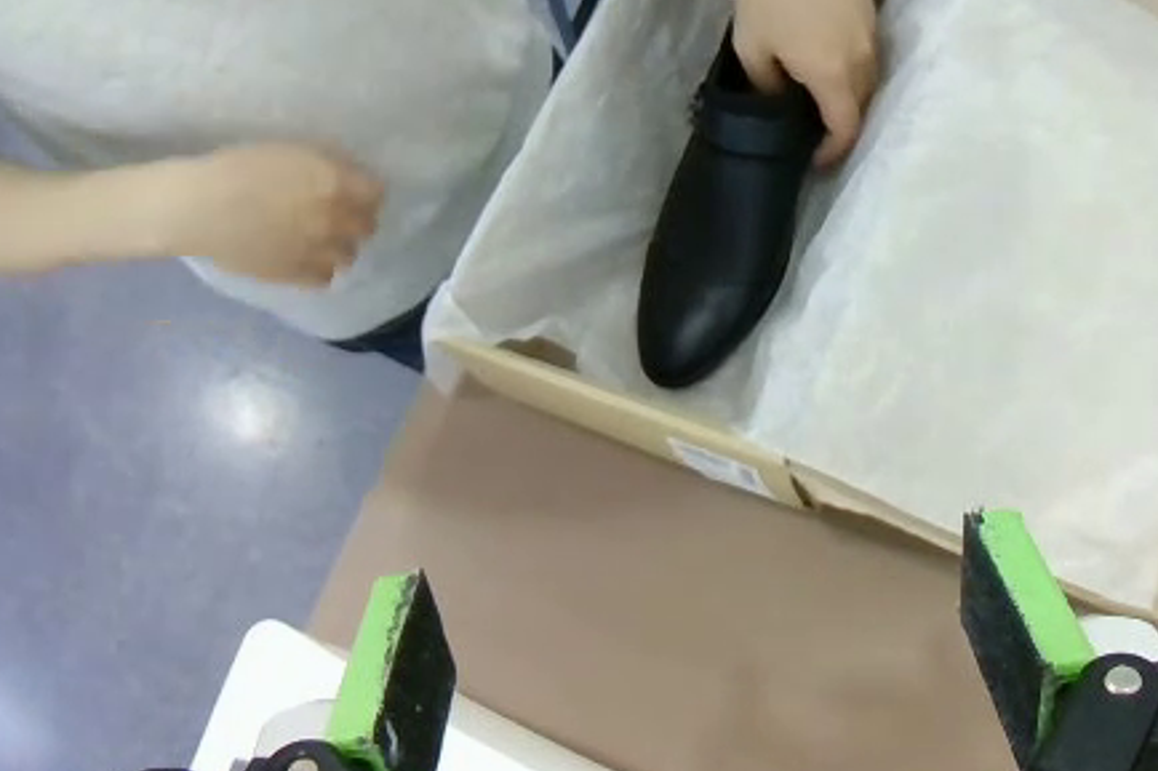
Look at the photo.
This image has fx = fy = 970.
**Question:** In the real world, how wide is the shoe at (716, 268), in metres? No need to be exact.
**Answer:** 0.08

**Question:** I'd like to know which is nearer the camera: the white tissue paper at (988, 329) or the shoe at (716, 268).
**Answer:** white tissue paper

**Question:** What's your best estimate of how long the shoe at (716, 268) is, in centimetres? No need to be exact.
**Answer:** 18

